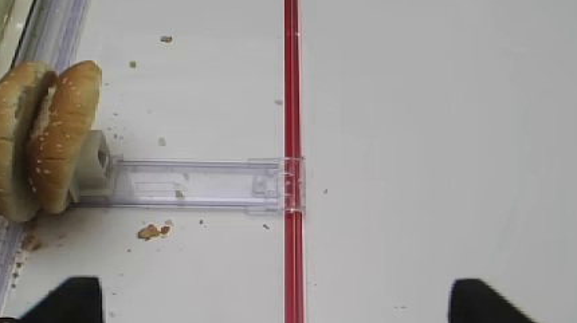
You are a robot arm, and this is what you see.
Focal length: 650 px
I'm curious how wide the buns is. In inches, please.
1.0 inches.
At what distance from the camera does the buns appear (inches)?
13.2 inches.
